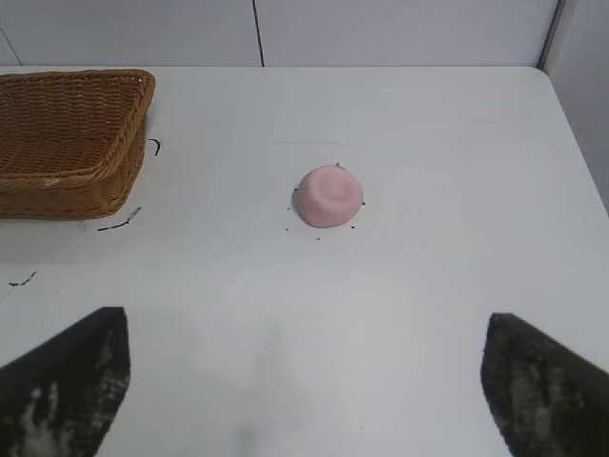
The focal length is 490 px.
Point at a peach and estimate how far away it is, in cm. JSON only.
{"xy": [328, 197], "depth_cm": 46.6}
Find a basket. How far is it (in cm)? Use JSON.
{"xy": [68, 138], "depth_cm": 59.5}
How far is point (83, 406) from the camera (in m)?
0.099
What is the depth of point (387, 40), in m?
0.666
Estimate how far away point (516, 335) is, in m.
0.106
